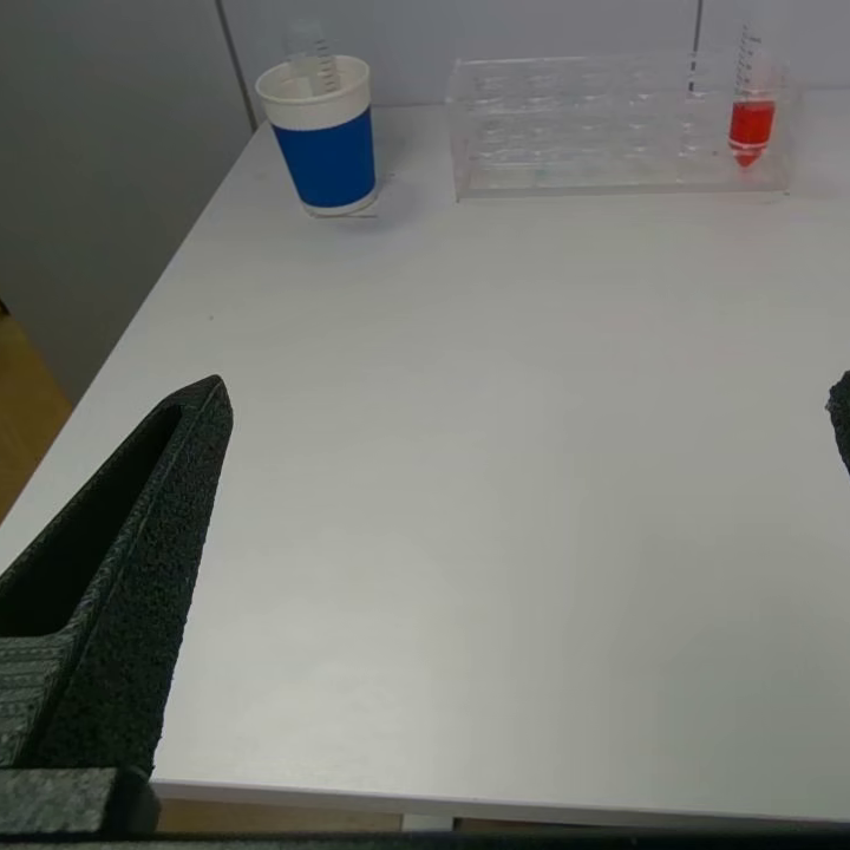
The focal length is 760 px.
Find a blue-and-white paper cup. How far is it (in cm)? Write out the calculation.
Location: (322, 122)
Endpoints: (279, 143), (370, 131)
Size in pixels = sqrt((370 - 279)**2 + (143 - 131)**2) = 92 px
Physical size ~ 6.3 cm
Depth = focal length * physical size / size in pixels = 760 * 6.3 / 92 = 52.0 cm
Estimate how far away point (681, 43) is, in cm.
64.1
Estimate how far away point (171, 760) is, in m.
0.292
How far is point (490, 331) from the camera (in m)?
0.453
